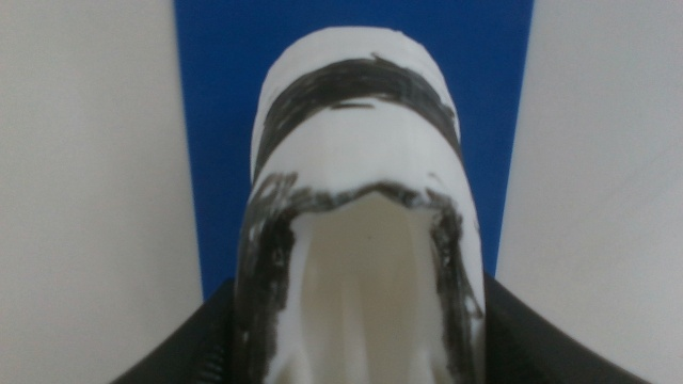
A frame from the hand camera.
Let me know the depth of pixel <523, 283>. (Unit: millimetres)

approximately 171 mm

For the mat seen at <219, 128> and the shoe seen at <358, 214>, whose distance to the camera is larger?

the mat

Is it the case that pixel <137, 298> is closer to the camera than pixel <229, 111>?

nope

what is distance of pixel <535, 198> to the camera
(Unit: millimetres)

approximately 162 mm

